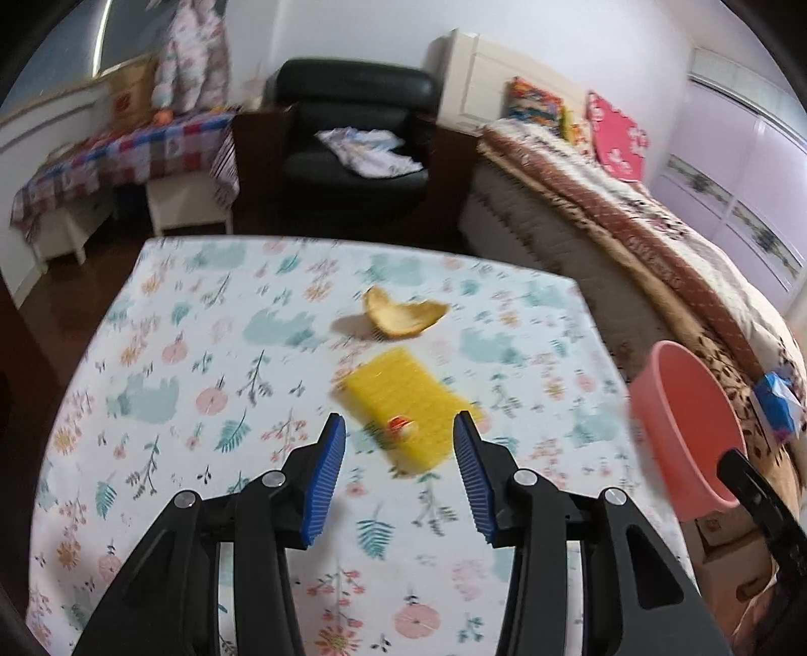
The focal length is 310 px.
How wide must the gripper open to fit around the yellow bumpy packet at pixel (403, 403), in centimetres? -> 5.7 centimetres
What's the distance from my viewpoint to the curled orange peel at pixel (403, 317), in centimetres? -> 25.5 centimetres
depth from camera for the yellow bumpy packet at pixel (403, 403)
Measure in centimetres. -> 19.4 centimetres
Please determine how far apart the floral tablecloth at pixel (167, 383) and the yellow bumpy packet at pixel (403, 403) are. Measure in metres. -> 0.171 metres
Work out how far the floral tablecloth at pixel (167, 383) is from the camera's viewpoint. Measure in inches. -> 6.9 inches
